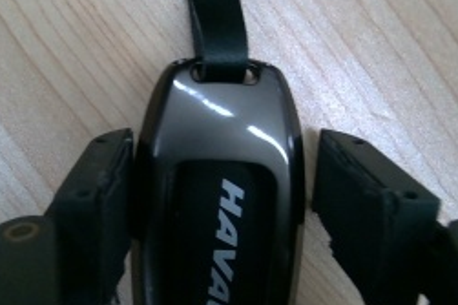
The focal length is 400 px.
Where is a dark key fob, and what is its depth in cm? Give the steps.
Position in the image: (219, 159)
Endpoints: (134, 206), (302, 210)
Apparent span = √((302 - 134)² + (210 - 206)²) = 168 px
True span ≈ 3.4 cm
Depth = focal length × true span / apparent span = 400 × 3.4 / 168 = 8.1 cm
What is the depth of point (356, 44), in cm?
10.7
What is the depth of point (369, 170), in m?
0.074
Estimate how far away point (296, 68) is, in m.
0.107
